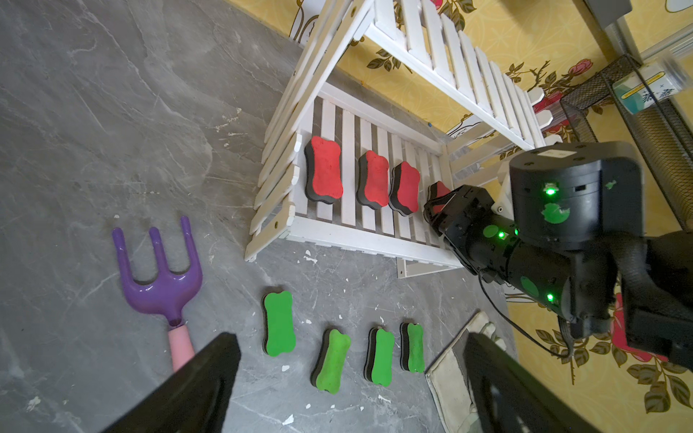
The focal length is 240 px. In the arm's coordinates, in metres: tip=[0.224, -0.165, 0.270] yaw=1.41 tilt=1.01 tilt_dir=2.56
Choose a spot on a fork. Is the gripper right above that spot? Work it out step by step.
Fork: pixel (157, 285)
Going straight down, the gripper lands at: (232, 332)
Error right in the image ~ -0.085 m
Error up in the image ~ 0.045 m
Image right, in the arm's axes = (cos(yaw), sin(yaw)) = (cos(1.41), sin(1.41)) = (0.160, 0.987)
Image up, in the arm's axes = (-sin(yaw), cos(yaw)) = (-0.987, 0.160)
Move = error right * image right + error up * image up = -0.085 * (0.160, 0.987) + 0.045 * (-0.987, 0.160) = (-0.058, -0.077) m
New position = tip + move = (0.224, -0.165) + (-0.058, -0.077) = (0.166, -0.242) m
Distance to move = sqrt((-0.058)**2 + (-0.077)**2) = 0.096 m
Lined up (within 0.02 m)? 0.096 >= 0.02, so no
